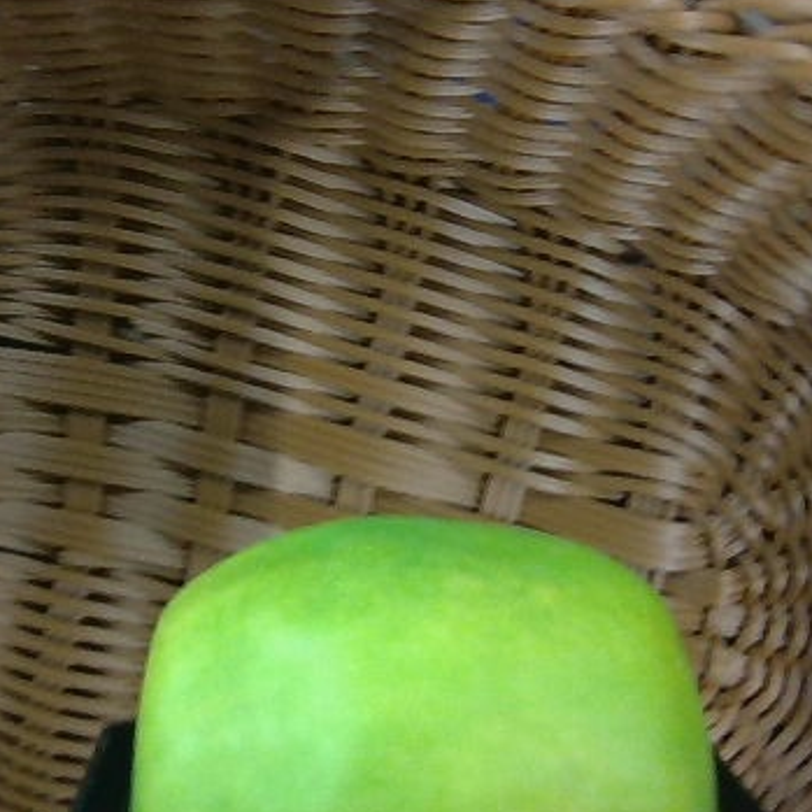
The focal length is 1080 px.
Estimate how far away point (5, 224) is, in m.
0.241
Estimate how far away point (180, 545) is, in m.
0.248
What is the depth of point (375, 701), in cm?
12.8
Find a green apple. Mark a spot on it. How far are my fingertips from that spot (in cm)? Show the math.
Where the fingertips would meet: at (398, 775), depth ≈ 16.0 cm
Green apple: at (417, 727), depth ≈ 12.6 cm
Forward = object depth - fingertip depth = 12.6 - 16.0 = -3.4 cm
Right of the fingertips ≈ 0.0 cm
Down from the fingertips ≈ -1.8 cm
Straight-line distance = sqrt(forward^2 + right^2 + down^2) = sqrt((-3.4)^2 + 0.0^2 + (-1.8)^2) = 3.8 cm
